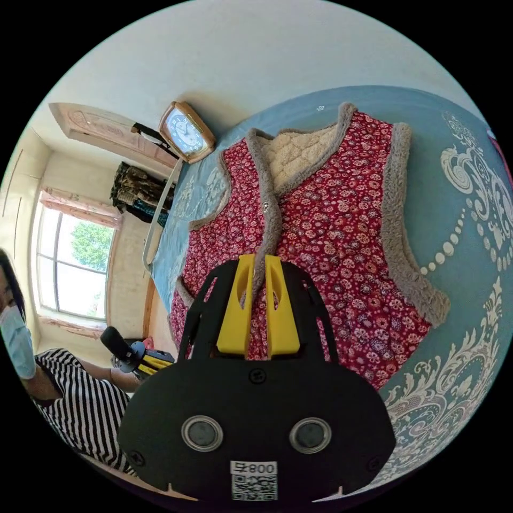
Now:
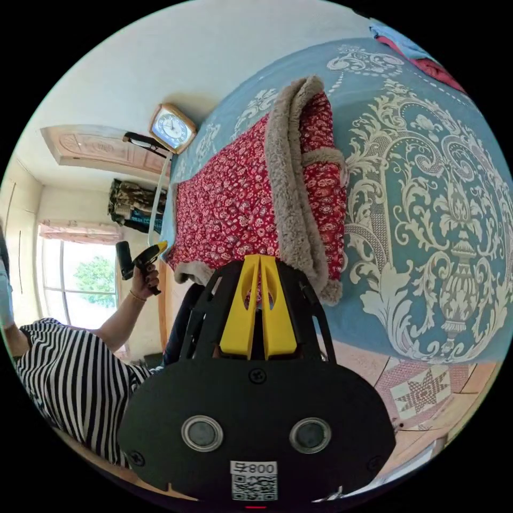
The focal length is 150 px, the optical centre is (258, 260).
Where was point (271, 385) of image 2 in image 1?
on the gripper
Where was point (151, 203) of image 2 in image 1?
[157, 196]
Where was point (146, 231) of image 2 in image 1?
[148, 220]
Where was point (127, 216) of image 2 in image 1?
[130, 203]
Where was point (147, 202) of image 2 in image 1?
[152, 194]
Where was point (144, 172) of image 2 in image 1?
[154, 162]
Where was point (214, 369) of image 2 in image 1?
on the gripper
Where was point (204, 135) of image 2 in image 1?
hidden
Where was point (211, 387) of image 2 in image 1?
on the gripper
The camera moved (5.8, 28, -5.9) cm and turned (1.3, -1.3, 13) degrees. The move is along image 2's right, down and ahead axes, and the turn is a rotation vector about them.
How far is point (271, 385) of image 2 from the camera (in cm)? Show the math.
In image 1: it moves with the camera, so can't triangulate
Estimated depth ≈ 4.1 cm
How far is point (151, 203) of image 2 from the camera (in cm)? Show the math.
In image 1: (157, 196)
Lens distortion: too large to triangulate
Estimated depth ≈ 145.3 cm
